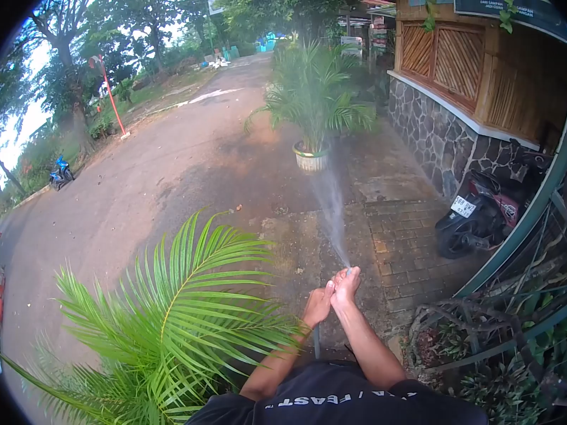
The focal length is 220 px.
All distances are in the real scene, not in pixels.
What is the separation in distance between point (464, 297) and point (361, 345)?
0.735 m

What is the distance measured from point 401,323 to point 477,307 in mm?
718

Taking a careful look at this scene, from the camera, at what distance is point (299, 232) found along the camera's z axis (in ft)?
7.008

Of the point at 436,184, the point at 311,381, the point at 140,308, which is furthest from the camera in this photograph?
the point at 436,184

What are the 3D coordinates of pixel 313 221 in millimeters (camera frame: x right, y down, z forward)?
(300, 94, 2150)

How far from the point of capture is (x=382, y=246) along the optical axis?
1.672 m

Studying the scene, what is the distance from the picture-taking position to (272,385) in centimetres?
37.9

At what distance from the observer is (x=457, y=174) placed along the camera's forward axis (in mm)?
1683

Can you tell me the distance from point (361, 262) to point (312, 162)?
54.58 inches

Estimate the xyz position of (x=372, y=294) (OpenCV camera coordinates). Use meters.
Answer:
(0.658, 0.607, 1.438)

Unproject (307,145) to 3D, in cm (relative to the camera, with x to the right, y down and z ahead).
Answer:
(28.5, -82.7, 258.9)

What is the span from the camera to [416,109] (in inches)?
94.62

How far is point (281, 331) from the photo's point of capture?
0.489m

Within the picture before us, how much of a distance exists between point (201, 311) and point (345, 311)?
33.1 cm

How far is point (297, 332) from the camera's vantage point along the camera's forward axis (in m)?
0.493

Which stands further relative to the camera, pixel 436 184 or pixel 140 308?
pixel 436 184

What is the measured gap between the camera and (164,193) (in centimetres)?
288.3

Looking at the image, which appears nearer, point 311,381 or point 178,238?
point 311,381

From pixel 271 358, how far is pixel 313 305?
185 millimetres

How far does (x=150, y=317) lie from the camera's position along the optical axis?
416mm

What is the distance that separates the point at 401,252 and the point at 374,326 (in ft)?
2.142

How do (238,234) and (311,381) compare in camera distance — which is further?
(238,234)

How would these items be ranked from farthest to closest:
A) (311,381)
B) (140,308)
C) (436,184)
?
1. (436,184)
2. (140,308)
3. (311,381)
